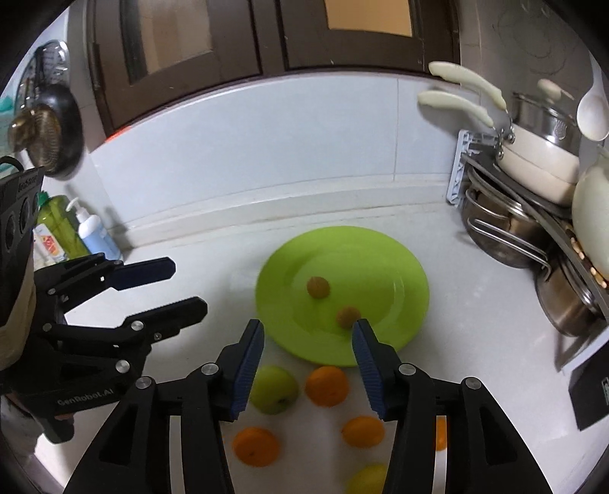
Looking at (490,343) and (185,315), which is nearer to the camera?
(185,315)

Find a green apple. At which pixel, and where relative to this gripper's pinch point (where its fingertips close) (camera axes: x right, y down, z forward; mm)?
(274, 390), offset (-30, 75, 51)

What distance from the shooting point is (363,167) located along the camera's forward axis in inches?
15.31

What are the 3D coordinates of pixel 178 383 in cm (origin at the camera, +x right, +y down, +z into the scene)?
(-5.0, 4.7, 7.1)

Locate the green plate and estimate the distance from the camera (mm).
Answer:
[381, 258], 323 mm

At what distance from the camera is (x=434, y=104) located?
26.8cm

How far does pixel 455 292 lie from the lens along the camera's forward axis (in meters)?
0.28

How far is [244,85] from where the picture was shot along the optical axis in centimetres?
28.4

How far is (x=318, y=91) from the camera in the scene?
28.9 cm

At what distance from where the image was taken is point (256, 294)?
288 millimetres

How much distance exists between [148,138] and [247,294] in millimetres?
326

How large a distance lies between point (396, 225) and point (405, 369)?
349 mm

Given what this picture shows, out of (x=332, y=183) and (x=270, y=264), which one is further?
(x=332, y=183)

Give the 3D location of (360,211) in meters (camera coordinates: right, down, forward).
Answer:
(0.097, -0.092, 0.426)

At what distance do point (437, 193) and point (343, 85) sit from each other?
0.922 feet

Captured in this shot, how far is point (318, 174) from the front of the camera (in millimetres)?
394

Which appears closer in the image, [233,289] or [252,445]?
[252,445]

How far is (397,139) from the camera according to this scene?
0.35m

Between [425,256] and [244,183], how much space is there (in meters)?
0.33
